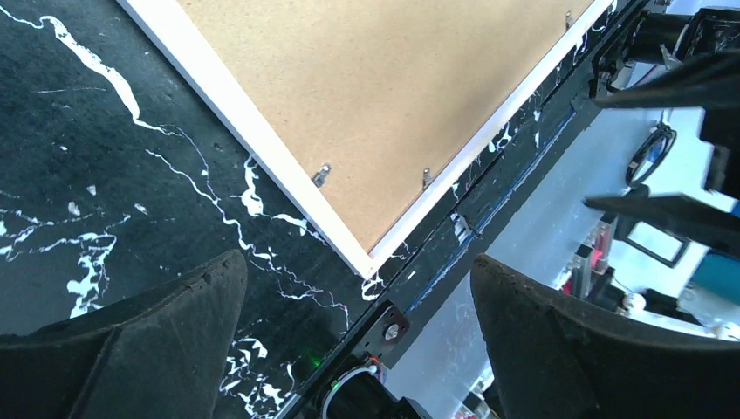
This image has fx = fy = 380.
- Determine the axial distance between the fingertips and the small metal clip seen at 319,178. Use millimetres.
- 96 mm.
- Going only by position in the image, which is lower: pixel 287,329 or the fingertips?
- Pixel 287,329.
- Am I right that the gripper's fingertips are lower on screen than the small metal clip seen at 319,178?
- Yes.
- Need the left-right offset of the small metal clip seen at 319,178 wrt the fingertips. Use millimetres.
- Left: 26 mm.
